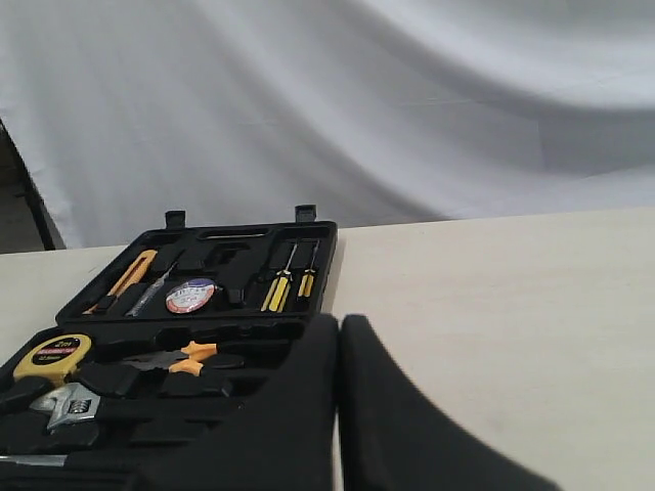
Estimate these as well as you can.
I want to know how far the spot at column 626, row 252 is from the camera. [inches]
22.5 in
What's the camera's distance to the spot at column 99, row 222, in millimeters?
1019 mm
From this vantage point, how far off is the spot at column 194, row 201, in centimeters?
99.5 cm
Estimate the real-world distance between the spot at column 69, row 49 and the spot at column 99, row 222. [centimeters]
32.9 cm
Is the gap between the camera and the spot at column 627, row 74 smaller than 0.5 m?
no
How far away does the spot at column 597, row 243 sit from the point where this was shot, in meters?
0.596 m
